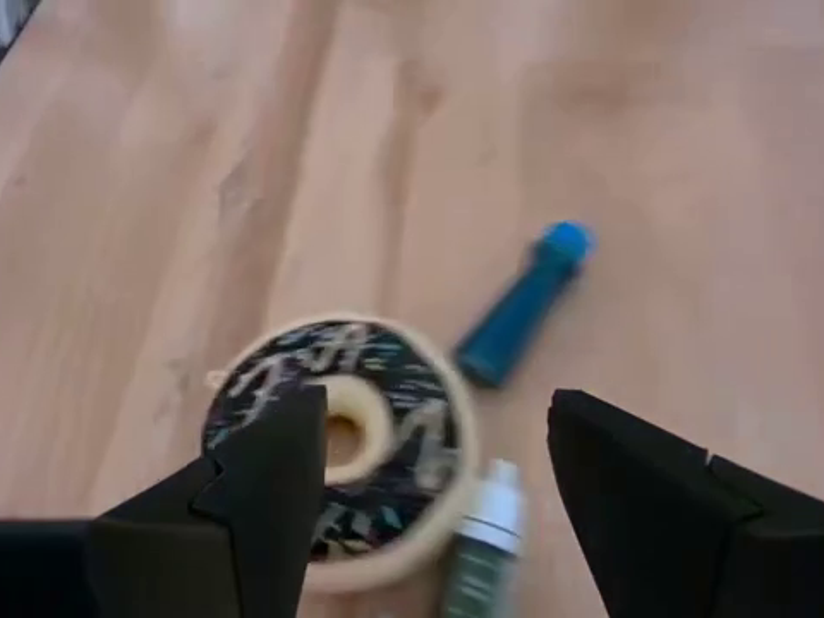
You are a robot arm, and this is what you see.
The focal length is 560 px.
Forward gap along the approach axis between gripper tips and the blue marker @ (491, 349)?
0.060 meters
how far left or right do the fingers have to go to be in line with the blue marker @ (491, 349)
right by 0.023 meters
